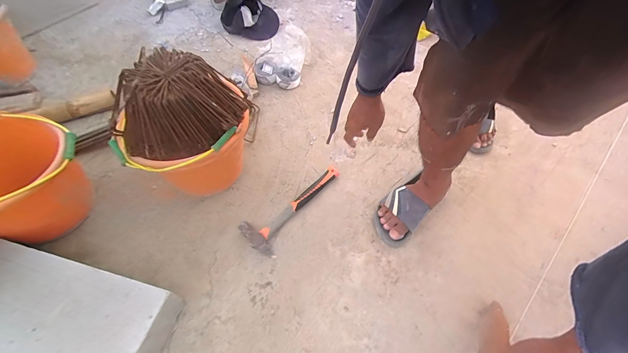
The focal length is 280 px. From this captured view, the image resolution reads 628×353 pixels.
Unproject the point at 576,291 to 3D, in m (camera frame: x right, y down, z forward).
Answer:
(0.328, 0.143, 0.355)

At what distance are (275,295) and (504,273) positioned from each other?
58.9 centimetres

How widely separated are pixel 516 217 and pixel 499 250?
13.5cm

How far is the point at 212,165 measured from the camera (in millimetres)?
656

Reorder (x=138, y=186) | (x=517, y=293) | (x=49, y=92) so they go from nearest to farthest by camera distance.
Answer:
1. (x=517, y=293)
2. (x=138, y=186)
3. (x=49, y=92)

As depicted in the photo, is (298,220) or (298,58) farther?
(298,58)

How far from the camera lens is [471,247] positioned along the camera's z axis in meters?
0.770

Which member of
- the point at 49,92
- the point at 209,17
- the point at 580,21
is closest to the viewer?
the point at 580,21

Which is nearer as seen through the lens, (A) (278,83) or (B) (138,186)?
(B) (138,186)

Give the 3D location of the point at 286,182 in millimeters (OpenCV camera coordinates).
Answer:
(-83, 17, 862)

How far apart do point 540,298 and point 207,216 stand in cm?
88.1

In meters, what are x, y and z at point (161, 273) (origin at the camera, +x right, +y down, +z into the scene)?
(-0.371, 0.235, 0.691)

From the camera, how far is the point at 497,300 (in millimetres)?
691

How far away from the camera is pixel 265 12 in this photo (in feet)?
4.270

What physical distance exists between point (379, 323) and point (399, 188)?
0.350m

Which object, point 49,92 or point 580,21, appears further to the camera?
point 49,92

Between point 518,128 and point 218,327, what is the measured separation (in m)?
1.136

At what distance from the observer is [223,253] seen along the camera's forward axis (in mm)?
737

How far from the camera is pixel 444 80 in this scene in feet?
1.300

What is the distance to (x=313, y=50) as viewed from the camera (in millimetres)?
1242

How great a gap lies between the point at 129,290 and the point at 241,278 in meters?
0.232

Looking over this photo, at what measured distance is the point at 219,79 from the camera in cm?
64.0

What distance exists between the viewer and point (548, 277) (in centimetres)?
72.9
